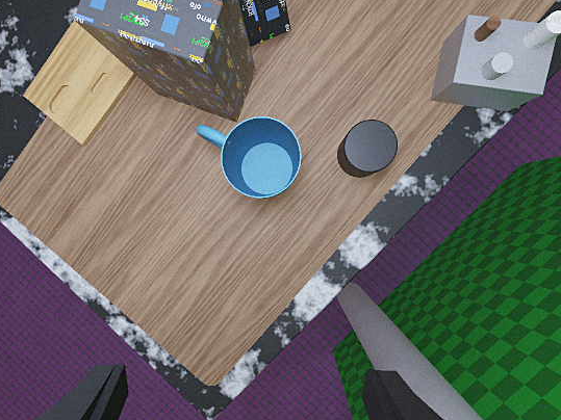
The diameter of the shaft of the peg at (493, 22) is 1 centimetre.
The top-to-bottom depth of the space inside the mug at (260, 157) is 9 centimetres.
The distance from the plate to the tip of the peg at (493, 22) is 2 centimetres.
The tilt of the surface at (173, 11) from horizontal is 0 degrees.
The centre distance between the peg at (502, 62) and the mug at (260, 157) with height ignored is 22 centimetres.
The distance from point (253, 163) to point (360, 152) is 12 centimetres.
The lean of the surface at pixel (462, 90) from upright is 0 degrees.
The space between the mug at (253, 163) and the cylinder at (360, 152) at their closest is 4 centimetres.
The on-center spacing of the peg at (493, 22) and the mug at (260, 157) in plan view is 22 centimetres.
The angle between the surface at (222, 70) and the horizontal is 90 degrees.
